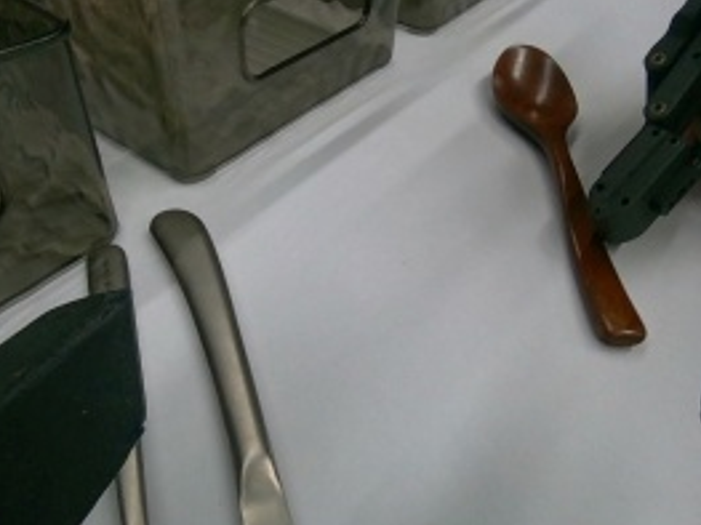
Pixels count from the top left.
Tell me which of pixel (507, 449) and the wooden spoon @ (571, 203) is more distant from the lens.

The wooden spoon @ (571, 203) is further.

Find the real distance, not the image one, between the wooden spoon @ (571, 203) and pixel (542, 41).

Roughly 0.17 metres.

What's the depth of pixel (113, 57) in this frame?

Maybe 0.21 metres.

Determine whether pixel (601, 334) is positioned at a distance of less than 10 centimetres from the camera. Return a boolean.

false

